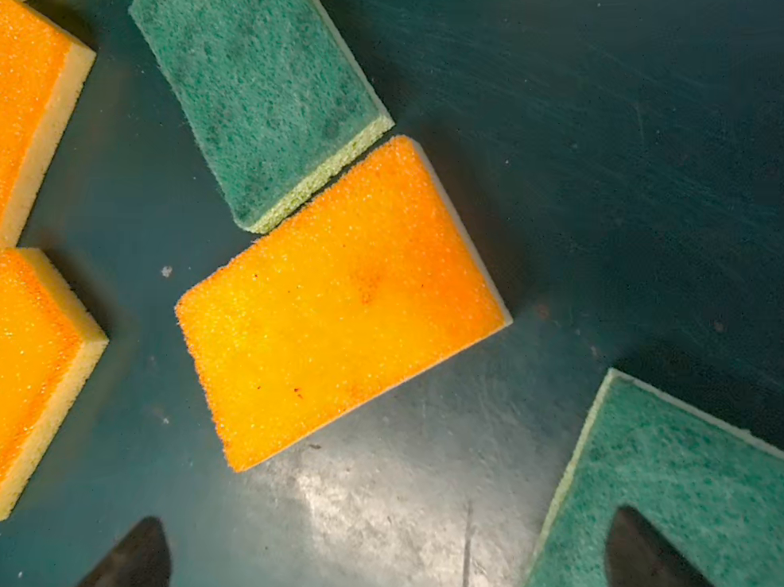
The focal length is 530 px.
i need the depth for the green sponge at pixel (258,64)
About 209 mm.
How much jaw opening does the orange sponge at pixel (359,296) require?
About 67 mm.
